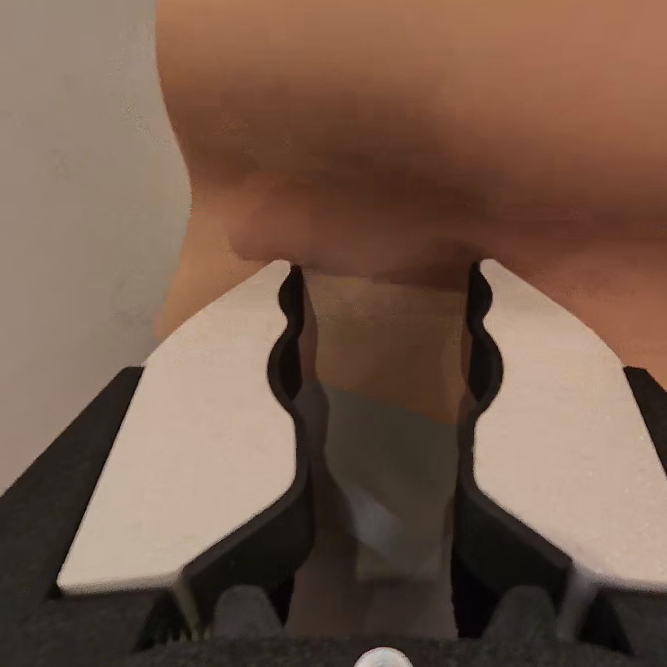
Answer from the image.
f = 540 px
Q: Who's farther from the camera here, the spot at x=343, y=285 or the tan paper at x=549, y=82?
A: The spot at x=343, y=285
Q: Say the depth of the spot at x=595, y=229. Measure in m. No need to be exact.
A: About 0.10 metres
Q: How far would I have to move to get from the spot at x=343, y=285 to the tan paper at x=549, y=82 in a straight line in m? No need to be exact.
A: About 0.08 metres
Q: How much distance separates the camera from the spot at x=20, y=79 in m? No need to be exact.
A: About 0.15 metres
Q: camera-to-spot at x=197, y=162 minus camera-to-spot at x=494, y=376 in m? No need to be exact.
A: About 0.03 metres
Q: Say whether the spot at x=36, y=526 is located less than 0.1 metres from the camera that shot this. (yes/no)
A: Yes
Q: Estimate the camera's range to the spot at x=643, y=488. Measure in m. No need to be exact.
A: About 0.07 metres
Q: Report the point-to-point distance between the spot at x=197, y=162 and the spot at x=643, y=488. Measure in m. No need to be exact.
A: About 0.11 metres
